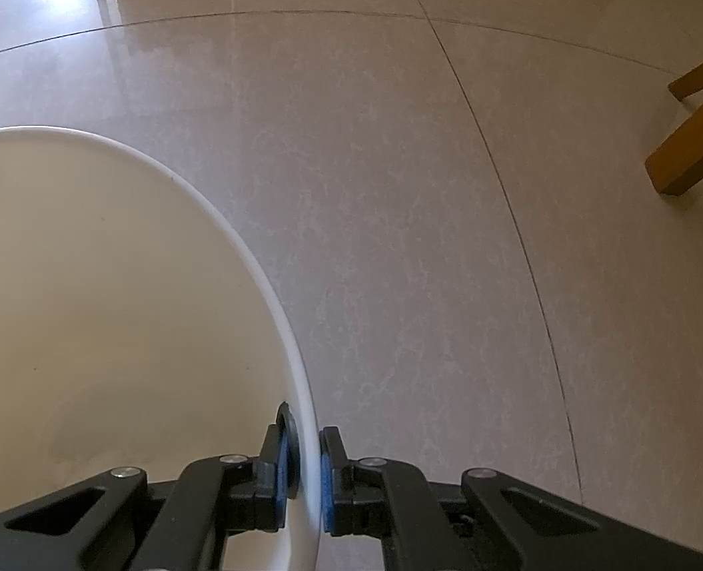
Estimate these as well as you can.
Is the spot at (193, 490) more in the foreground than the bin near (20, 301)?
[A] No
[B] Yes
[B]
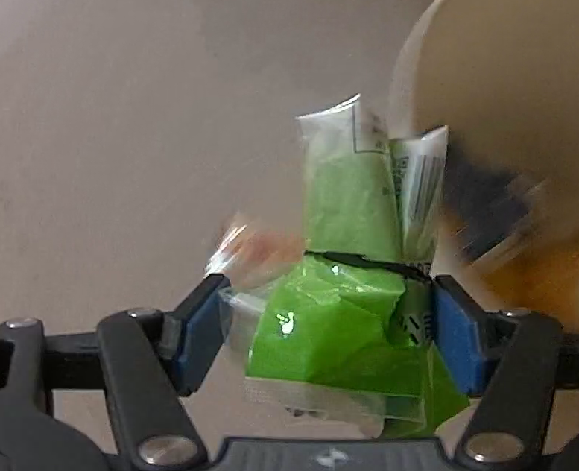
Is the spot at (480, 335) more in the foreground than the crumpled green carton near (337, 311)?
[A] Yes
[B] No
[A]
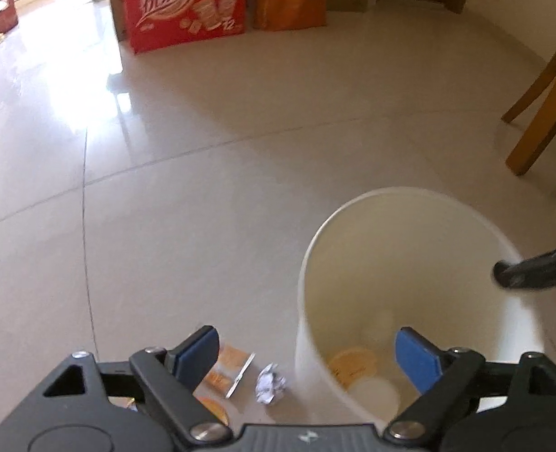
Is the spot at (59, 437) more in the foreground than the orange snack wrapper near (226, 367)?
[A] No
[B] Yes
[B]
